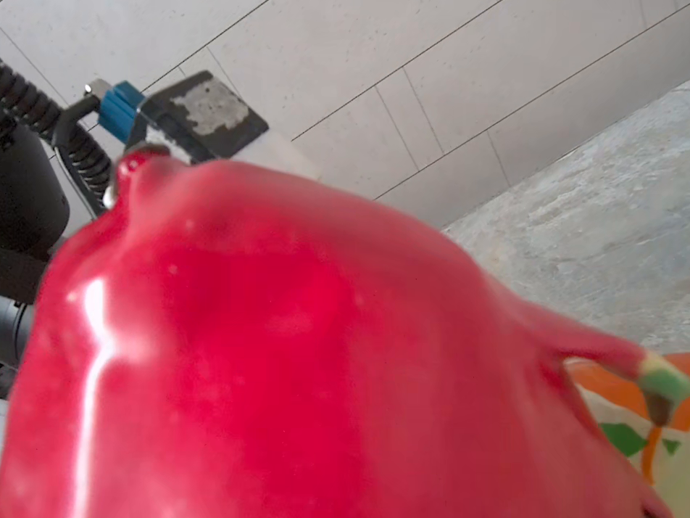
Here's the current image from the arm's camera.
Operator: whats closer to the camera the spot at pixel column 607, row 188 or the spot at pixel column 3, row 100
Robot: I'd say the spot at pixel column 3, row 100.
Operator: Which is further into the scene, the spot at pixel column 538, row 33 or the spot at pixel column 41, row 383?
Robot: That's the spot at pixel column 538, row 33.
Operator: Tell me the distance from the viewpoint to the spot at pixel column 251, row 137. A rough figure will do.
Robot: I'd say 5 inches.
Operator: I'm trying to figure out if the spot at pixel column 499, row 30 or the spot at pixel column 396, row 191 is closer to the camera. Which?
Robot: The nearer one is the spot at pixel column 499, row 30.
